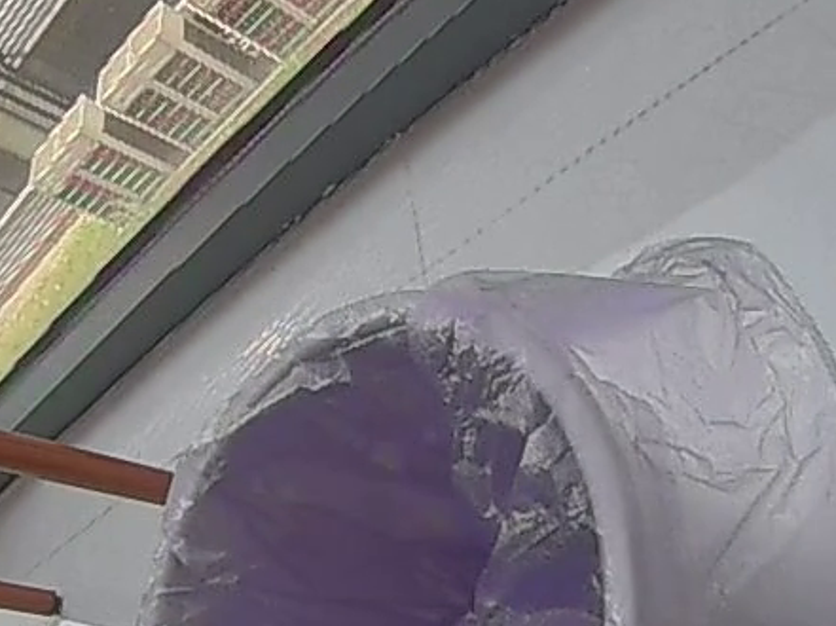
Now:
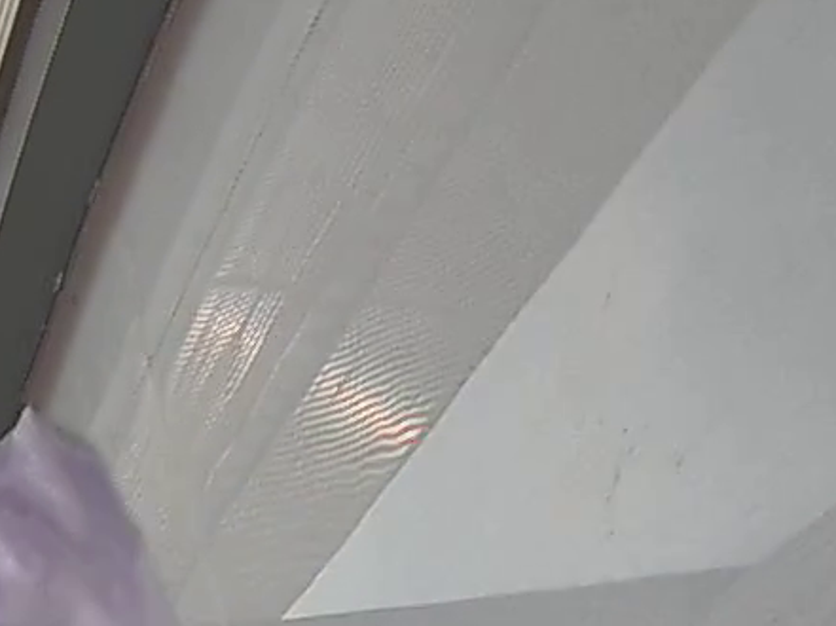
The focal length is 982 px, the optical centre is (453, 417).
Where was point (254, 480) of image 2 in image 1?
hidden
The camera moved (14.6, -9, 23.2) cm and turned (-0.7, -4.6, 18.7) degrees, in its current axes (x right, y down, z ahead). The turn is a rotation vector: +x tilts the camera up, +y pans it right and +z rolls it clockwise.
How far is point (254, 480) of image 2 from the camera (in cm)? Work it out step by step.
Same point in image 1: hidden, so can't triangulate
Depth: about 34.2 cm
